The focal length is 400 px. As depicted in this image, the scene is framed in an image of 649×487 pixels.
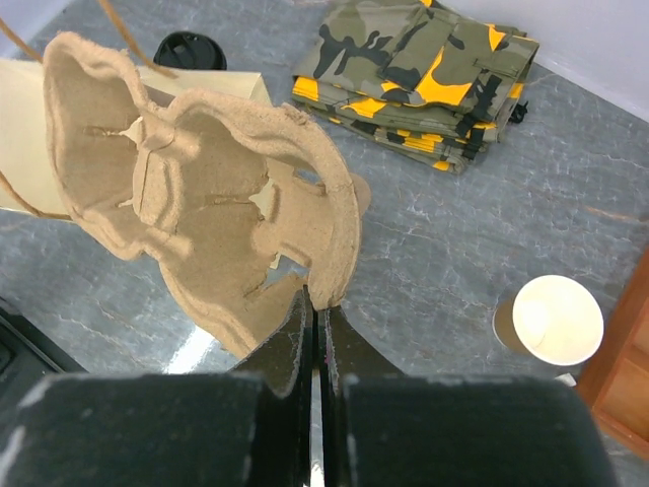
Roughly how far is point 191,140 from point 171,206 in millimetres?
30

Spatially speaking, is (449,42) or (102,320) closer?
(102,320)

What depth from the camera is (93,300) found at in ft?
1.633

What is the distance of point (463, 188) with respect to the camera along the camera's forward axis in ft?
1.736

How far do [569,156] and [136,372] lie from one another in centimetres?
63.0

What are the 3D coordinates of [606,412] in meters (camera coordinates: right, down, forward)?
(0.323, 0.190, 0.445)

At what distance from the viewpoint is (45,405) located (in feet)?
0.107

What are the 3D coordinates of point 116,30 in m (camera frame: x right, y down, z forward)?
(-0.320, -0.331, 0.609)

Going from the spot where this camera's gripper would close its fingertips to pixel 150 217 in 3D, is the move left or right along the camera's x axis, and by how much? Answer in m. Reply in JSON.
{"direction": "left", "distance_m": 0.074}

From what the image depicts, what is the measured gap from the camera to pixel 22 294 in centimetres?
50.2

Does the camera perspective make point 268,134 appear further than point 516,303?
No

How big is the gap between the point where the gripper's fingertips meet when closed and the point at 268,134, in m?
0.062

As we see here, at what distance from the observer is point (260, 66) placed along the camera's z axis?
0.585 m

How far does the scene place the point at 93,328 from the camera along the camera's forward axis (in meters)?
0.489

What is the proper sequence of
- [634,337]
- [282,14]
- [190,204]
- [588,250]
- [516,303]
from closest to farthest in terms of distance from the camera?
[190,204], [516,303], [634,337], [588,250], [282,14]

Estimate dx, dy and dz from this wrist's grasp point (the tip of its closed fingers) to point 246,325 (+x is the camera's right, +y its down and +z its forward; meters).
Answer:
(-0.029, 0.013, 0.015)

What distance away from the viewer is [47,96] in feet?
0.676

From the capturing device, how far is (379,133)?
53.7 centimetres

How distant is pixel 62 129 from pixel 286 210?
13.6cm

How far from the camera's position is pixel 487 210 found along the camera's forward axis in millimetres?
520

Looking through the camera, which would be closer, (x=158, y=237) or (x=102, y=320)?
(x=158, y=237)

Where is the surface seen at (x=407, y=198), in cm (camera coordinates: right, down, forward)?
(11.2, -6.1, 52.7)

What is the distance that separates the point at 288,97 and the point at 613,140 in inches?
18.03

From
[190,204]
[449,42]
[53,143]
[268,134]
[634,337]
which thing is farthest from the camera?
[449,42]

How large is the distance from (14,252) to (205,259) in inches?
18.97

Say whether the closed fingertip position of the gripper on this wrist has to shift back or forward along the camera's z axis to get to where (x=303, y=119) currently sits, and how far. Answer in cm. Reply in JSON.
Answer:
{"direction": "back", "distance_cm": 3.4}

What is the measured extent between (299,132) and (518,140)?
1.723ft
